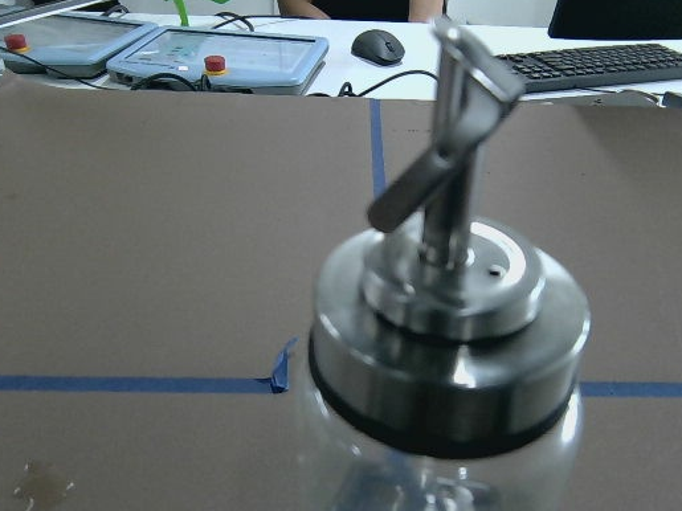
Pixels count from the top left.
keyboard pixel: (603, 64)
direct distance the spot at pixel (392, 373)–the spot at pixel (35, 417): 8.6 inches
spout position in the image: (449, 146)
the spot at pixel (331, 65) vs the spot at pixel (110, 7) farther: the spot at pixel (110, 7)
